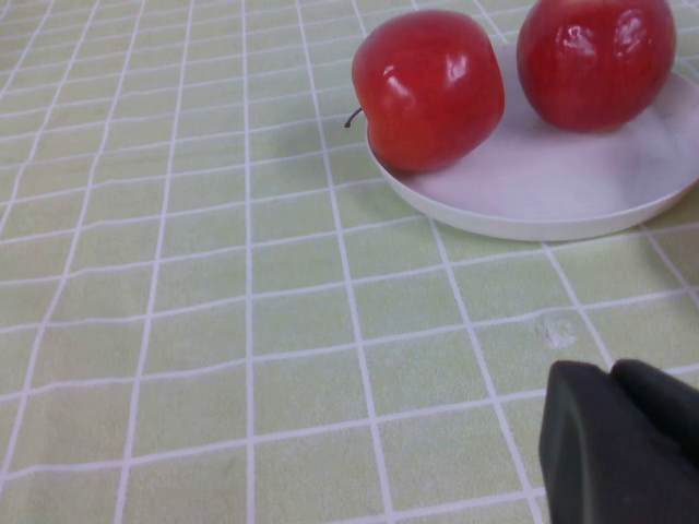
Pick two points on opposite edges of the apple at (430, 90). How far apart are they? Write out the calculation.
True size ≈ 7.7 cm
Opposite edges: (353, 82), (504, 99)
Size in the image = sqrt((504 - 353)^2 + (99 - 82)^2) = 152 px
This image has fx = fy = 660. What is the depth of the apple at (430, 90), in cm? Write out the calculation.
Depth = focal length * true size / size in the image = 660 * 7.7 / 152 = 33.4 cm
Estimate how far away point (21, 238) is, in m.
0.375
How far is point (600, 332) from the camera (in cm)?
27.4
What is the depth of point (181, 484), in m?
0.248
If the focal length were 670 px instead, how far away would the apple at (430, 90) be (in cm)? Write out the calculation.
Depth = focal length * true size / size in the image = 670 * 7.7 / 152 = 33.9 cm
